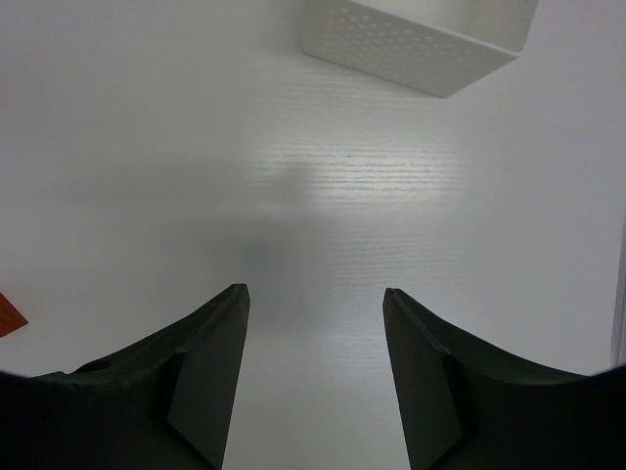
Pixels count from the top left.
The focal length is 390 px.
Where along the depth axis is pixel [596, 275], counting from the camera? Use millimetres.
324 mm
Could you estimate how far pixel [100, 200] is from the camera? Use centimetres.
29.0 cm
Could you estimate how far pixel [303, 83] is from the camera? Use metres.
0.287 m
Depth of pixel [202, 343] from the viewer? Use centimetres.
9.2 cm
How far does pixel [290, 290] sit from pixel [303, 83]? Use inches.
6.3 in
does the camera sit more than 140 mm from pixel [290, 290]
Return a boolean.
True
